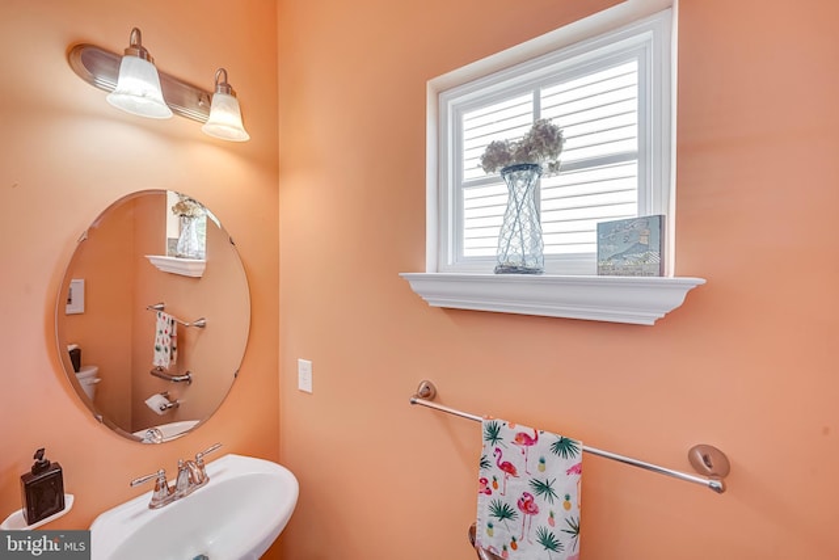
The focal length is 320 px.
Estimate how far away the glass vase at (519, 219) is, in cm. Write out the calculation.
Edges: (521, 163), (519, 273)
Physical size ≈ 29.2 cm
Size in the image = √((521 - 519)² + (273 - 163)²) = 110 px
Distance = focal length × physical size / size in the image = 320 × 29.2 / 110 = 84.9 cm
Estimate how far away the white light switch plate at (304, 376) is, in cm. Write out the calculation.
Edges: (304, 359), (305, 392)
Physical size ≈ 13.7 cm
Size in the image = √((305 - 304)² + (392 - 359)²) = 33 px
Distance = focal length × physical size / size in the image = 320 × 13.7 / 33 = 132.8 cm
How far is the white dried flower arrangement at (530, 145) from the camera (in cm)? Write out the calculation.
Edges: (484, 149), (563, 149)
Physical size ≈ 20.3 cm
Size in the image = 563 - 484 = 79 px
Distance = focal length × physical size / size in the image = 320 × 20.3 / 79 = 82.2 cm
